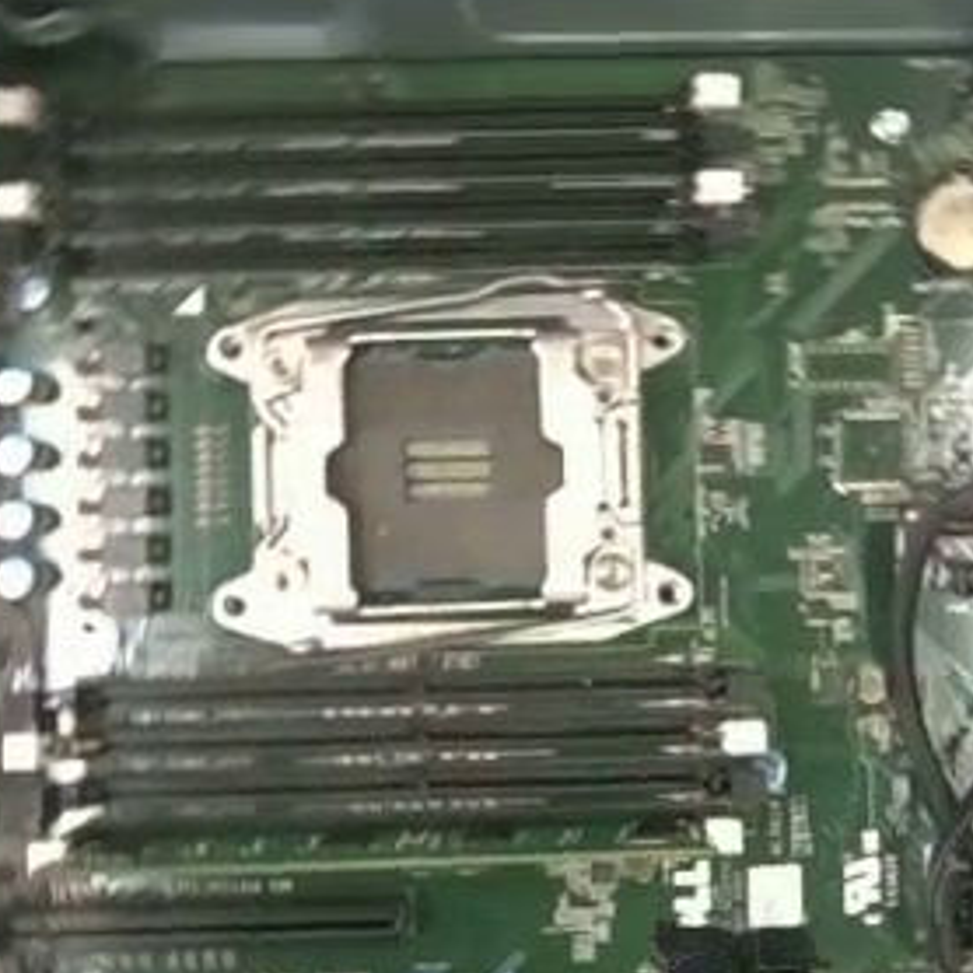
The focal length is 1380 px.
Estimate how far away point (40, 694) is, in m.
0.283
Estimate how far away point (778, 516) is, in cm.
30.2
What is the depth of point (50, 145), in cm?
29.2
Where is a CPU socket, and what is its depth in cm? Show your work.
Location: (446, 442)
Opposite edges: (252, 473), (640, 460)
Span in pixels = √((640 - 252)² + (473 - 460)²) = 388 px
Real span ≈ 8.4 cm
Depth = focal length × real span / span in pixels = 1380 × 8.4 / 388 = 29.9 cm
